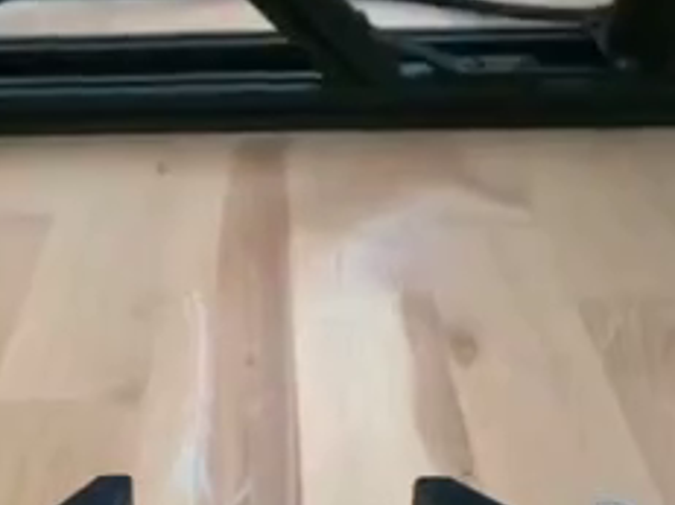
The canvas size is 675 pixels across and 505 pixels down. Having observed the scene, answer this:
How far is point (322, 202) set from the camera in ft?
1.251

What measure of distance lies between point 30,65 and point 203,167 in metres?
0.118

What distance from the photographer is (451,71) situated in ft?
1.426

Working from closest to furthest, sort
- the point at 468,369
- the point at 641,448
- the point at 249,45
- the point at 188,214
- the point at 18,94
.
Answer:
the point at 641,448 < the point at 468,369 < the point at 188,214 < the point at 18,94 < the point at 249,45

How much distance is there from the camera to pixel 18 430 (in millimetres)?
263

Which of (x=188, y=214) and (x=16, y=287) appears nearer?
(x=16, y=287)

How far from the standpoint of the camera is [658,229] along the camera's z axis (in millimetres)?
376

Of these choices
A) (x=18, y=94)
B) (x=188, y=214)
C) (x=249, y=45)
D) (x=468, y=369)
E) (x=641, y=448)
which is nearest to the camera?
(x=641, y=448)

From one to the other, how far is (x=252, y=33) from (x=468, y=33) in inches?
4.06

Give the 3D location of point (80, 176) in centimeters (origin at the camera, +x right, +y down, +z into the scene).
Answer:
(-10.9, -3.2, 39.2)

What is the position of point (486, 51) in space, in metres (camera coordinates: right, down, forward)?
(0.067, -0.094, 0.477)

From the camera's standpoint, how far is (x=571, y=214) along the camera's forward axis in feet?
1.252

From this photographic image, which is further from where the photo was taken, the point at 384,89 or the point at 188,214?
the point at 384,89

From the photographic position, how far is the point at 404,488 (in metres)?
0.254

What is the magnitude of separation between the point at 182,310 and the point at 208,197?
7.8cm

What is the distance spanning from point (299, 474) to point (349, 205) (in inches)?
5.77

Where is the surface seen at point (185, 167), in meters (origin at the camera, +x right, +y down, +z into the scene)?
(-0.066, -0.036, 0.403)

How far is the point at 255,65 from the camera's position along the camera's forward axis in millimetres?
454

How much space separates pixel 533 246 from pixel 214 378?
0.135 meters

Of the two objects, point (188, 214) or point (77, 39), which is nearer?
point (188, 214)

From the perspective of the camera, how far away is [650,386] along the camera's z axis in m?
0.298

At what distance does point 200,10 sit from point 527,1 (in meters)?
0.182

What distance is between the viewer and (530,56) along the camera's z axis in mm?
446
